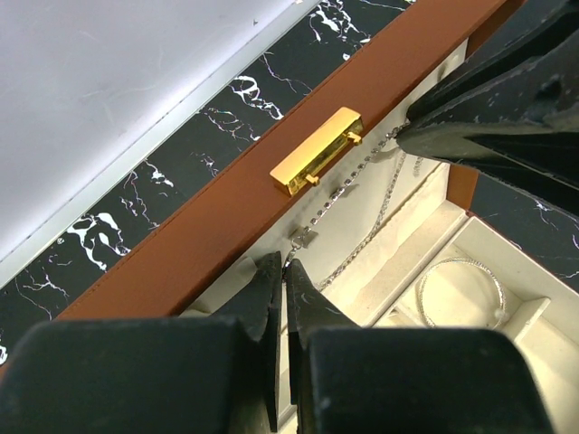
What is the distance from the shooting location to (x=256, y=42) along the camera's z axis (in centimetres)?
40.6

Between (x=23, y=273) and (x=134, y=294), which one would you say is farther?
(x=23, y=273)

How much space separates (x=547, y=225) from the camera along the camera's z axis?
0.32 m

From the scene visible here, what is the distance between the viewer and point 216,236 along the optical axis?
0.11 meters

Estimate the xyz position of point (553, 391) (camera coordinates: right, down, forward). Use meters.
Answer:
(0.206, 0.135, 0.274)

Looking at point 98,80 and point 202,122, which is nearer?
point 98,80

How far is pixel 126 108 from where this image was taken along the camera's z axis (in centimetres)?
34.2

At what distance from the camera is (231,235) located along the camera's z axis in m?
0.11

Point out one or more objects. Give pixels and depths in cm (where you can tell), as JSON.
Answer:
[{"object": "fine chain", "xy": [360, 166]}, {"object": "bangle", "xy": [457, 262]}, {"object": "gold clasp", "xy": [317, 152], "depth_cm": 10.5}]

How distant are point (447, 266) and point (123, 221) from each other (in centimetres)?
30.3

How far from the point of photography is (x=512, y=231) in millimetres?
321

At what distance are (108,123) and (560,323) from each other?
17.04 inches

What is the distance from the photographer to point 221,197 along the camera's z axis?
11.4 centimetres

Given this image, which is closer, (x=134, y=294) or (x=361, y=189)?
(x=134, y=294)

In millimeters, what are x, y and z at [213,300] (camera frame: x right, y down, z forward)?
(-26, 28, 121)

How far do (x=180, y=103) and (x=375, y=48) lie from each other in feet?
0.99

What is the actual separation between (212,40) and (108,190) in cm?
19.1

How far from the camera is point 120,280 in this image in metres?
0.11
